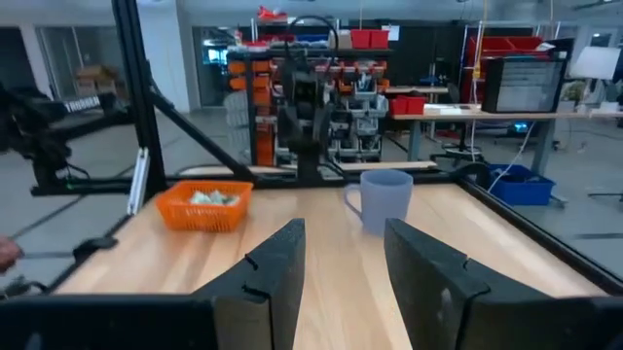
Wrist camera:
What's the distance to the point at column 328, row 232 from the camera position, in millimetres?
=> 558 millimetres
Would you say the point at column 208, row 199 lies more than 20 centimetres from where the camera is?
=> yes
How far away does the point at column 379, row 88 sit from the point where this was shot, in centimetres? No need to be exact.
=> 228 centimetres
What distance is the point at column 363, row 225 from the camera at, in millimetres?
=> 566 millimetres
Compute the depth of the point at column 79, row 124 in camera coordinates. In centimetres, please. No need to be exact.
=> 74 centimetres
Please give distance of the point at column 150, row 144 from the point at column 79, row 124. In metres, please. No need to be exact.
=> 0.20 metres
